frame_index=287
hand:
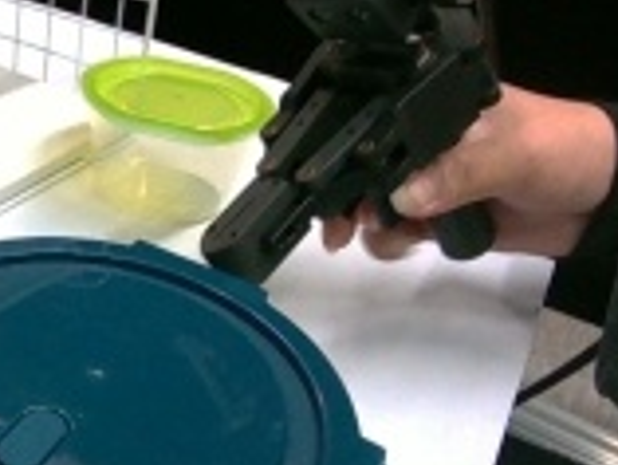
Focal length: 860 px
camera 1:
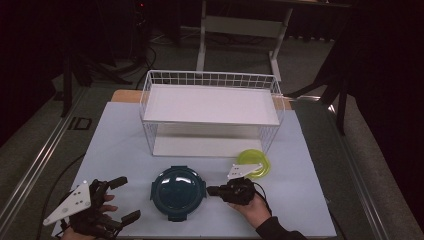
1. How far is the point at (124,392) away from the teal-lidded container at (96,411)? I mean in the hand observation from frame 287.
1.1 centimeters
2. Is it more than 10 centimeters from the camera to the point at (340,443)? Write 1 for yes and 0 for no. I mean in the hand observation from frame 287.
1
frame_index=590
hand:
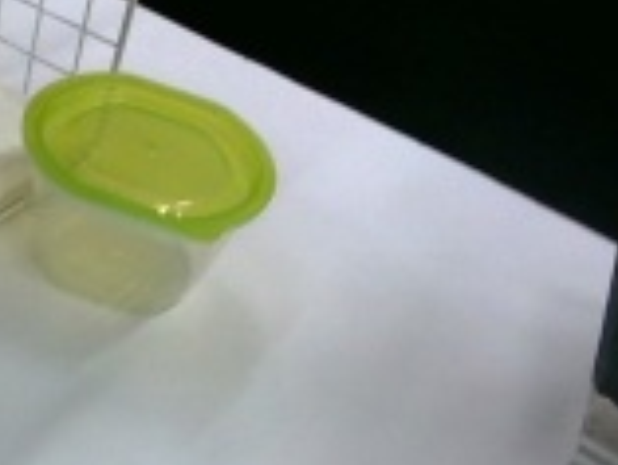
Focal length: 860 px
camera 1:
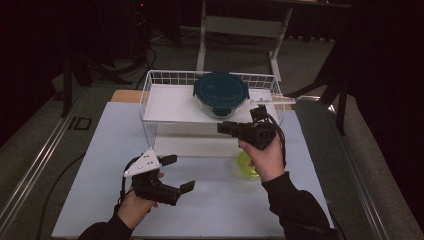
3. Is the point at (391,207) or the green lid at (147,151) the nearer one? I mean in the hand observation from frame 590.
the green lid at (147,151)
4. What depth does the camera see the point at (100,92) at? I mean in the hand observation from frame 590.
35.9 centimeters
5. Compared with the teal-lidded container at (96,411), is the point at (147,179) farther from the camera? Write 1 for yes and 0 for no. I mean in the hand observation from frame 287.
1
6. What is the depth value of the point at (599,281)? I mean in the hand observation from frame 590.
50.5 centimeters
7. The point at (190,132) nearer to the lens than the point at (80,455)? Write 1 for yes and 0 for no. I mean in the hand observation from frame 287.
0
